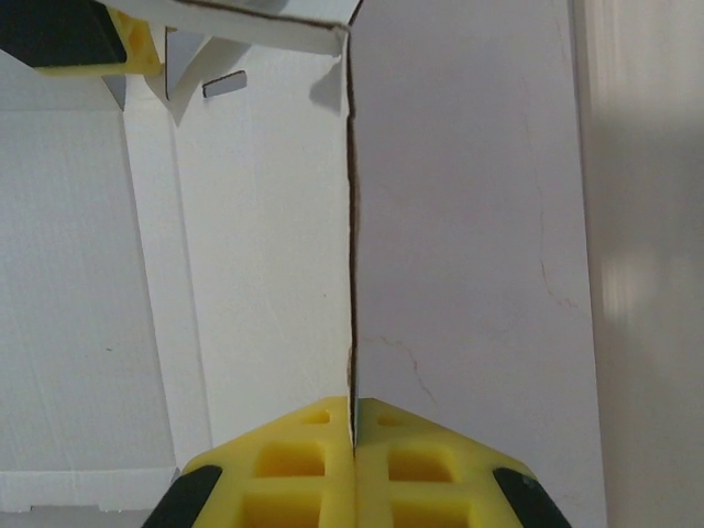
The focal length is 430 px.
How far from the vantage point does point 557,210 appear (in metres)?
0.439

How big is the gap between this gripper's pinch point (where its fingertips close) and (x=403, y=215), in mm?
283

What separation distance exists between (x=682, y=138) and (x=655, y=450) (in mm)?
321

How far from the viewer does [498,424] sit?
16.76 inches

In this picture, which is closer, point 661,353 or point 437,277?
point 437,277

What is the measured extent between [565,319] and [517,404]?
104 millimetres

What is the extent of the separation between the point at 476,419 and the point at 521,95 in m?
0.313

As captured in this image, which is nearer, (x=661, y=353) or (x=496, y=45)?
(x=496, y=45)

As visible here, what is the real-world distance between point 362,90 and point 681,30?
28.5 cm

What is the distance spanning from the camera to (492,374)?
0.417 metres

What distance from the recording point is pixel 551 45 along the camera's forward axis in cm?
42.0

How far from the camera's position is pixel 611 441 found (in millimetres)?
501

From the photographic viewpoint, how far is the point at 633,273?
443 millimetres

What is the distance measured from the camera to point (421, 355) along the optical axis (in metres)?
0.382

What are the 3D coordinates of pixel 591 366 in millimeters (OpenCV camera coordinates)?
(268, 114, 476)

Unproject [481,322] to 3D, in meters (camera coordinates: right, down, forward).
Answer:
(0.124, 0.056, 0.407)

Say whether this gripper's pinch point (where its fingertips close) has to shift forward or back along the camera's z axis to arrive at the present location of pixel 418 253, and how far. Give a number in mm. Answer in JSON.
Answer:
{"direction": "forward", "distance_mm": 278}

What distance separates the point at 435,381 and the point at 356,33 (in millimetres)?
299

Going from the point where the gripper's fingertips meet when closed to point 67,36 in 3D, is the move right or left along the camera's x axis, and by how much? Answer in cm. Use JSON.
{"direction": "left", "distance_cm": 8.8}

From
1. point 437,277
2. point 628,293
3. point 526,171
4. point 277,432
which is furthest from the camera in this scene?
point 628,293

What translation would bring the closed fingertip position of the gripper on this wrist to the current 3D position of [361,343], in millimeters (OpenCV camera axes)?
(8, 32, 261)

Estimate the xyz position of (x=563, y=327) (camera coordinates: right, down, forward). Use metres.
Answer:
(0.226, 0.067, 0.454)

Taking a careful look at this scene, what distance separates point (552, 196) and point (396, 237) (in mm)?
186

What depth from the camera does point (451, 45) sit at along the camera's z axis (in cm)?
37.2

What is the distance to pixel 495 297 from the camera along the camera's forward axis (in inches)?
16.23

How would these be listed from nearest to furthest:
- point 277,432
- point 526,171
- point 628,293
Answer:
point 277,432, point 526,171, point 628,293
